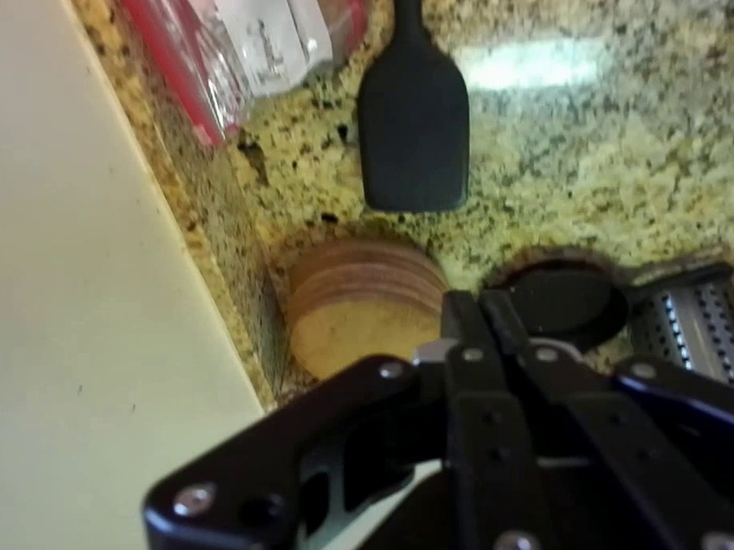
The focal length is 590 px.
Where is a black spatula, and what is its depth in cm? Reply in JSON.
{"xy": [412, 100], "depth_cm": 48.2}
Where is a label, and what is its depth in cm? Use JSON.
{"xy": [280, 76], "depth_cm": 40.7}
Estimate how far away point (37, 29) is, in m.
0.323
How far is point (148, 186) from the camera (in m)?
0.443
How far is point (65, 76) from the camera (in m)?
0.347
